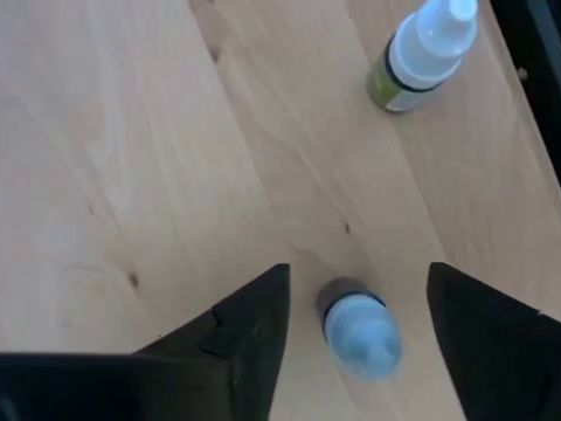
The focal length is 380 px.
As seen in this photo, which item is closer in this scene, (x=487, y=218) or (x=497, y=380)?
(x=497, y=380)

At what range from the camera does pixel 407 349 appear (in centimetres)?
12.9

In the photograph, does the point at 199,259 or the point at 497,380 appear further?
the point at 199,259

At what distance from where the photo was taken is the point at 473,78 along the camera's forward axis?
129 mm

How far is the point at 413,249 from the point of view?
0.13 m

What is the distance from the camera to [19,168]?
129 millimetres

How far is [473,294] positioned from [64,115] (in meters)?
0.13

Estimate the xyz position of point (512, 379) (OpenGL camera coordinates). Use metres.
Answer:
(0.041, -0.030, -0.062)

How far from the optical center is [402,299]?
0.13 m

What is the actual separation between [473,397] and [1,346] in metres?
0.14

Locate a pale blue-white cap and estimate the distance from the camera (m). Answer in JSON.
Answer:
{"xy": [360, 335], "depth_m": 0.091}

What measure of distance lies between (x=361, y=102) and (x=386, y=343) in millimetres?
80

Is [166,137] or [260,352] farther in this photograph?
[166,137]

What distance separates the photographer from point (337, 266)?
129 millimetres

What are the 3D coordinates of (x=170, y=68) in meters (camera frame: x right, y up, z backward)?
(-0.036, 0.047, -0.129)

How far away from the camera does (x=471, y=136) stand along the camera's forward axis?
129 mm

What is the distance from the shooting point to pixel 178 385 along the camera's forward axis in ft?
0.14
